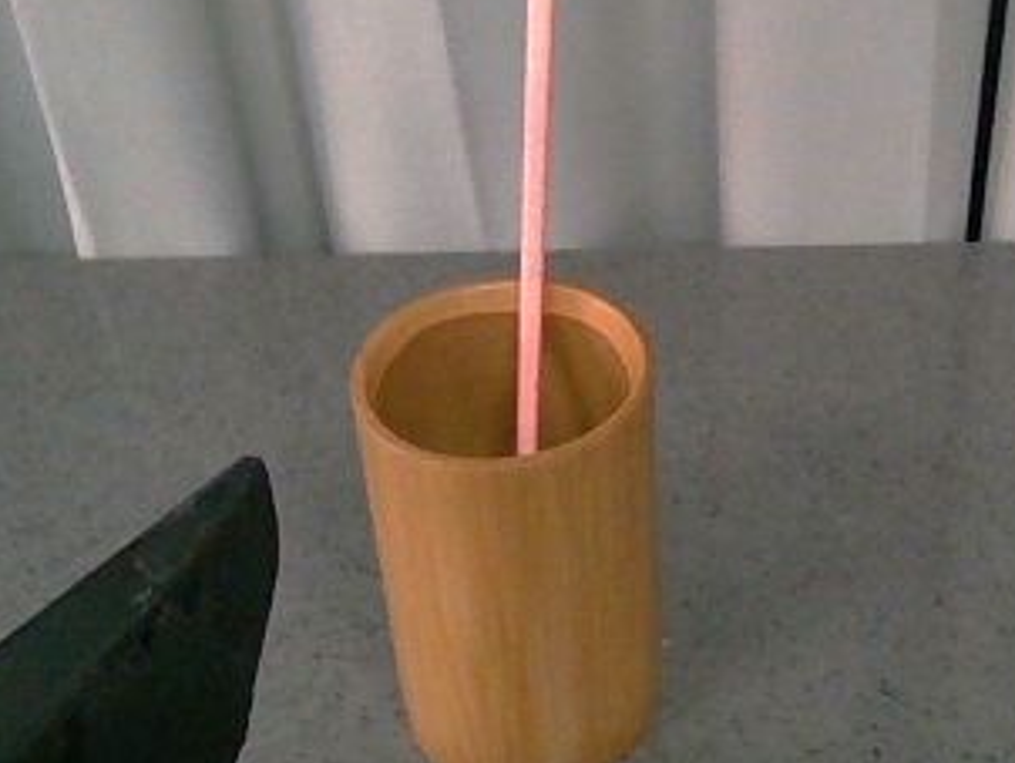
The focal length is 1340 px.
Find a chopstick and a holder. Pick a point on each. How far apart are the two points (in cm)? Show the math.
Chopstick: at (536, 220), depth: about 39.4 cm
Holder: at (515, 603), depth: about 35.2 cm
Gap in the image plane: about 10.0 cm
Depth gap = 39.4 - 35.2 = 4.2 cm
Straight-line distance = sqrt(gap in the image plane^2 + depth gap^2) = sqrt(10.0^2 + 4.2^2) = 10.8 cm
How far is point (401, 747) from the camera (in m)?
0.411
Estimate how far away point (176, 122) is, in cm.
63.0
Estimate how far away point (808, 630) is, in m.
0.452
